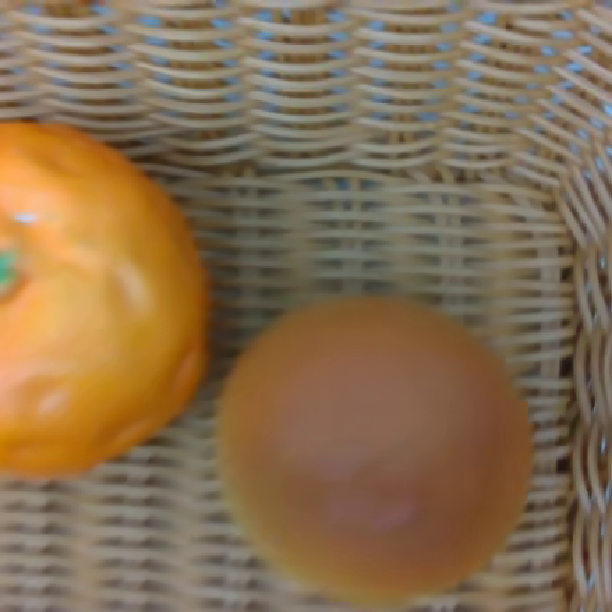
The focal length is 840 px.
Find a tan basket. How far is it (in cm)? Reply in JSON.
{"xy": [510, 163], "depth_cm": 21.7}
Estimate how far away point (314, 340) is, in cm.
17.9
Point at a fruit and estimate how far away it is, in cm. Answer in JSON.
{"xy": [29, 296], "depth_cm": 16.1}
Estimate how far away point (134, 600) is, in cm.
21.7
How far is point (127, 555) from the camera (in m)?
0.218
